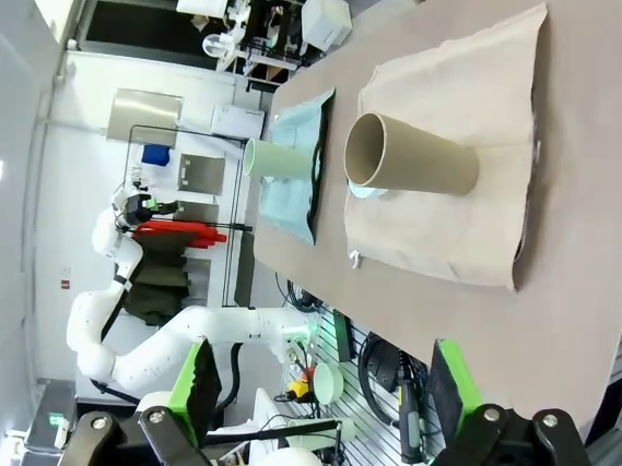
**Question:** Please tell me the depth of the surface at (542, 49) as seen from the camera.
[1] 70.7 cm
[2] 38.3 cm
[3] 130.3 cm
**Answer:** 2

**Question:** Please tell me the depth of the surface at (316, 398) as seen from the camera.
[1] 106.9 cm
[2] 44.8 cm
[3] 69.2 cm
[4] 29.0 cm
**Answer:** 1

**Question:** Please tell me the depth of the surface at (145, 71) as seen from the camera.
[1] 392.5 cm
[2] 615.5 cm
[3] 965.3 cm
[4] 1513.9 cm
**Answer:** 1

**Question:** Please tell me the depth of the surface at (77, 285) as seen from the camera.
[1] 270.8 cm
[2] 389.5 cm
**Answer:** 2

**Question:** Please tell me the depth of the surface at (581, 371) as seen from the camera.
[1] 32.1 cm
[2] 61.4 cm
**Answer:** 1

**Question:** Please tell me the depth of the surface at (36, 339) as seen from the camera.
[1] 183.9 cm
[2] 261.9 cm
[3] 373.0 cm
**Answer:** 3

